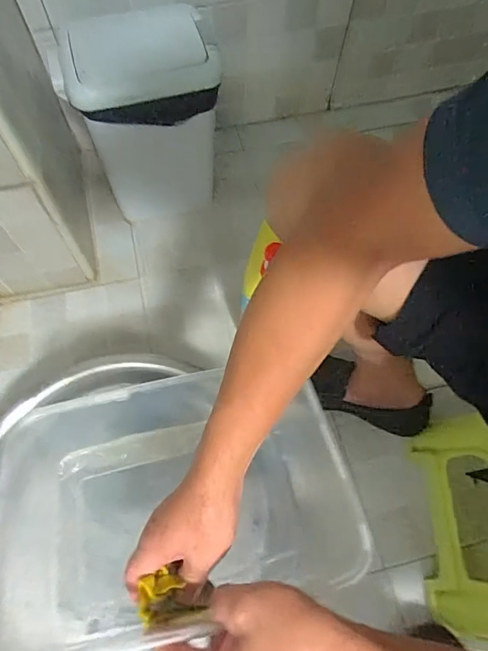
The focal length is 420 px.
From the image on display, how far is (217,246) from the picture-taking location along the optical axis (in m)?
0.925

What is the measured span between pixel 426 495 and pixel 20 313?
0.798 meters

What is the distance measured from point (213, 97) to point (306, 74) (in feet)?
1.366

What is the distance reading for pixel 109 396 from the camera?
451 mm

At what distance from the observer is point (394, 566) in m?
0.686

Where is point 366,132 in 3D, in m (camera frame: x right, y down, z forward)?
(0.304, -0.483, 1.050)

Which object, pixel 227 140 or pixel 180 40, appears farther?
pixel 227 140

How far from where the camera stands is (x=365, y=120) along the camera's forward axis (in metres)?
1.090

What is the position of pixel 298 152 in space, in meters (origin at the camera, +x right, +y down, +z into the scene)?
(0.126, -0.408, 0.984)

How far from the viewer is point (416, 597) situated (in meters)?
0.667

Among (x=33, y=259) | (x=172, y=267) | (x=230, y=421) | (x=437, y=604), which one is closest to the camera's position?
(x=230, y=421)

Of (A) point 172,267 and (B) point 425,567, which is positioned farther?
(A) point 172,267

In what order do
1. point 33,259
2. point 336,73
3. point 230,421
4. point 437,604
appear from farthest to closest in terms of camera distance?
point 336,73 → point 33,259 → point 437,604 → point 230,421

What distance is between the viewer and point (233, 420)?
1.132ft

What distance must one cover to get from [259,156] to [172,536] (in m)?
0.838

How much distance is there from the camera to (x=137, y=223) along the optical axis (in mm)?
901

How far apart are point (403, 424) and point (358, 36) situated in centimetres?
80.5

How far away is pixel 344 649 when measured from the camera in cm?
29.5

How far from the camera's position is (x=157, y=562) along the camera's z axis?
37.5 centimetres

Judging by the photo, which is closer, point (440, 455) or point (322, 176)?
point (440, 455)

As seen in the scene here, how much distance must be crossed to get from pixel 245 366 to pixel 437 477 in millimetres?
506

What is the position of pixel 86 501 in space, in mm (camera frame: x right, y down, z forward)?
(-216, 239, 582)

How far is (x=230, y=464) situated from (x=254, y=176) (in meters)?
0.770
